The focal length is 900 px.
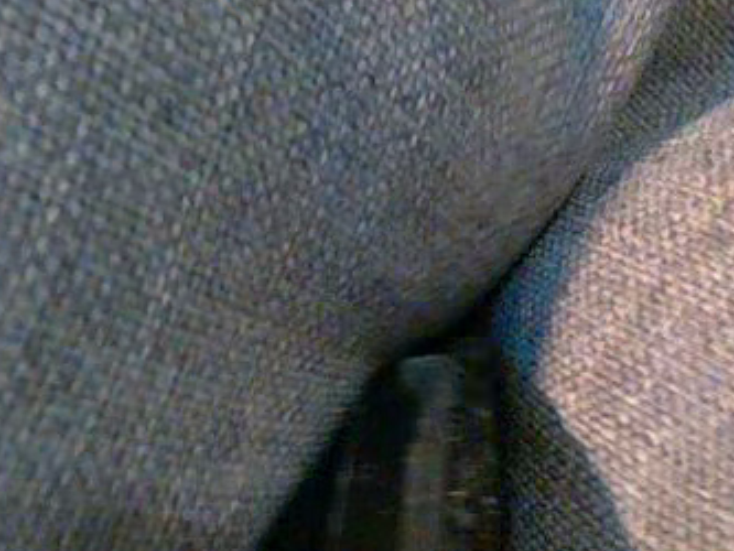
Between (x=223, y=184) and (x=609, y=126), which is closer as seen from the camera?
(x=223, y=184)

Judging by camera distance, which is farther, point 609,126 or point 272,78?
point 609,126

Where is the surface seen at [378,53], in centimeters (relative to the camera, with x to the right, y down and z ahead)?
(0.1, -1.6, 6.3)

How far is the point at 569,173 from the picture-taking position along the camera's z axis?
0.269 ft

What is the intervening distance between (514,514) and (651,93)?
40 millimetres

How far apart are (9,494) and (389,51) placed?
0.127 ft

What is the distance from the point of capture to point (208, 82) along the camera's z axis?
0.059 meters

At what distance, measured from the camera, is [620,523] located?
0.212 feet

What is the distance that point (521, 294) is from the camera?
3.20 inches

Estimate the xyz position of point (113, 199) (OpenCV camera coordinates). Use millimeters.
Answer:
(-16, -5, 59)

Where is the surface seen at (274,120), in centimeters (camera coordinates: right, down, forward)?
(-0.6, -1.0, 6.1)

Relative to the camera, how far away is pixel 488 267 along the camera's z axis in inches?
3.30

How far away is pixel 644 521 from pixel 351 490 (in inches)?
0.88

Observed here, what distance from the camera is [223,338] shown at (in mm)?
65

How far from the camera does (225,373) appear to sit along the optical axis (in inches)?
2.60

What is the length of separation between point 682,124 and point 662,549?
37mm

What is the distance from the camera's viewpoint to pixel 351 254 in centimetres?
7.1

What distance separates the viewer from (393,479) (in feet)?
0.225
